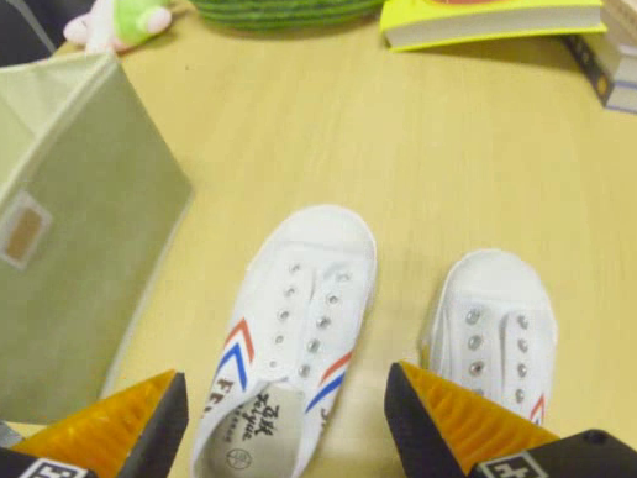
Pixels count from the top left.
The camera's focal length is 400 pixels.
Measured from the camera, the closer of the plush toy at (122, 11) and the box at (17, 236) is the box.
Measured from the camera, the closer of the book at (489, 1) and pixel (45, 410) is pixel (45, 410).
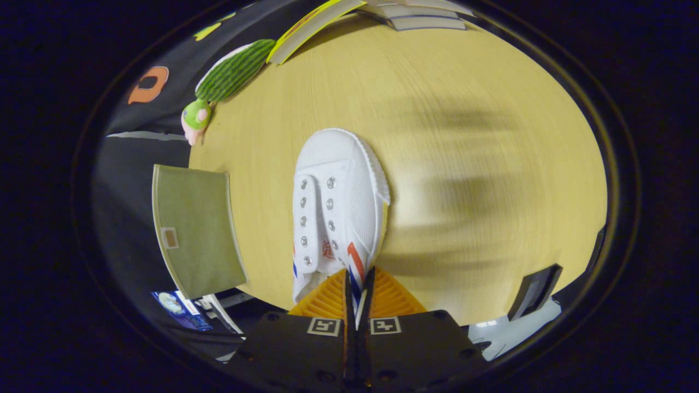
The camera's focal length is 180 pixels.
Measured from the camera, the closer of the shoe at (336, 210) and pixel (368, 83) is the shoe at (336, 210).
